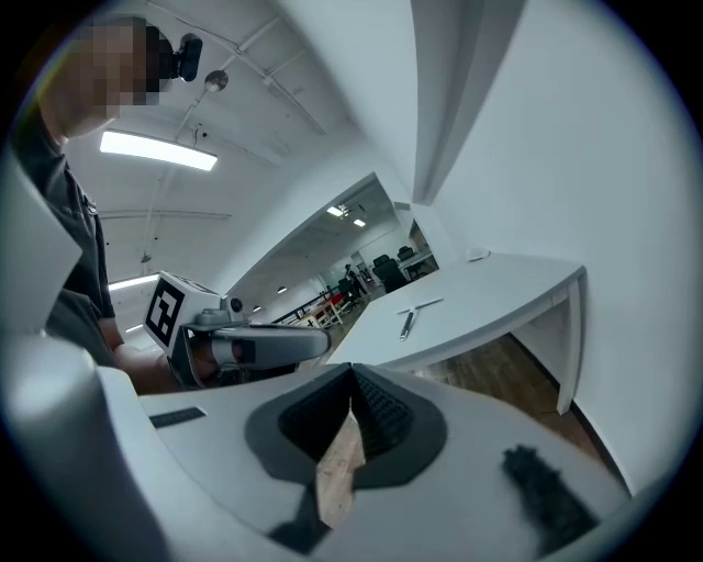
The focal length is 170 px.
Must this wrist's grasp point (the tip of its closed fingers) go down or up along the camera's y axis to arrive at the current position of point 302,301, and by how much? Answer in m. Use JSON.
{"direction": "down", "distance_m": 0.543}

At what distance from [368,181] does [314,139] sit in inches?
44.27

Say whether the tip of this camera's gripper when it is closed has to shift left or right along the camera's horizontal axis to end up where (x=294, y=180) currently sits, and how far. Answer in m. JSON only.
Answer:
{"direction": "left", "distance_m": 0.927}

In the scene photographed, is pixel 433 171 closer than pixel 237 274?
Yes

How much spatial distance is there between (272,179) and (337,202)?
4.202ft

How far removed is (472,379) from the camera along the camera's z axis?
1013 mm

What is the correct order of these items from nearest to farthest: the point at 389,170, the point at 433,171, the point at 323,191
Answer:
1. the point at 433,171
2. the point at 389,170
3. the point at 323,191

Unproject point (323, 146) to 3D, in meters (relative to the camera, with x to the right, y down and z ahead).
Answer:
(-0.454, -2.038, 2.048)

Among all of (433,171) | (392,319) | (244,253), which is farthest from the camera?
(244,253)

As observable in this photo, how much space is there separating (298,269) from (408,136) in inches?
191.95

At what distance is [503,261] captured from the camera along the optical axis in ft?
2.123

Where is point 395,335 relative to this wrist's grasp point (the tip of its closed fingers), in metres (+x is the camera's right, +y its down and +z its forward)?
(0.173, 0.156, 0.524)

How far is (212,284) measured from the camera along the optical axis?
11.799 ft

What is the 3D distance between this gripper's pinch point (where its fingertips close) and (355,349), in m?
0.648

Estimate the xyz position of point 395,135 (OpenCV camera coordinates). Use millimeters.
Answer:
(271, -950, 845)

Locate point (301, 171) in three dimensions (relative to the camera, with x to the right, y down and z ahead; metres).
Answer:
(-0.815, -1.731, 2.239)

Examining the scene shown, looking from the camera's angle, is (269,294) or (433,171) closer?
(433,171)

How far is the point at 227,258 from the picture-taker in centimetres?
315.7

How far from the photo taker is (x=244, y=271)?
3040 millimetres

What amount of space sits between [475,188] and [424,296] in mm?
651

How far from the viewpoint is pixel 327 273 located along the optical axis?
18.305ft

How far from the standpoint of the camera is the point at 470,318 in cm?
43.8

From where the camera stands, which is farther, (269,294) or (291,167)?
(269,294)

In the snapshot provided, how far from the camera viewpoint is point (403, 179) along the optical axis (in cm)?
147.3

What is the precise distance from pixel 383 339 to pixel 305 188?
8.158 ft

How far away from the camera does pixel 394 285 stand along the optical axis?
3043mm

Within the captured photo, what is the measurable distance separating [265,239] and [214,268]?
2035 mm
